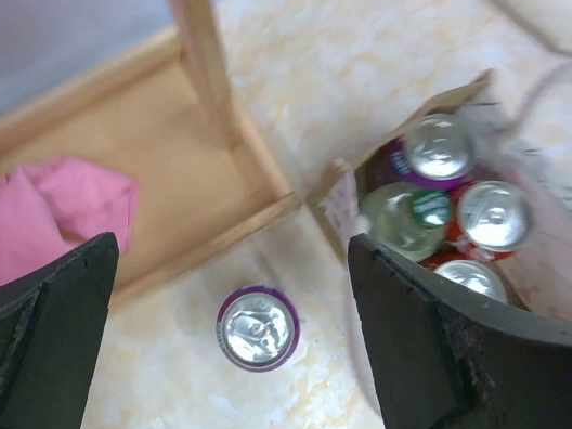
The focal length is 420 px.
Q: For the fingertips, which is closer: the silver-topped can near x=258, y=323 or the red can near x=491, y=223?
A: silver-topped can
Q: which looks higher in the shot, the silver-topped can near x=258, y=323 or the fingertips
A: the fingertips
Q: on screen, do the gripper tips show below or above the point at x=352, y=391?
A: above
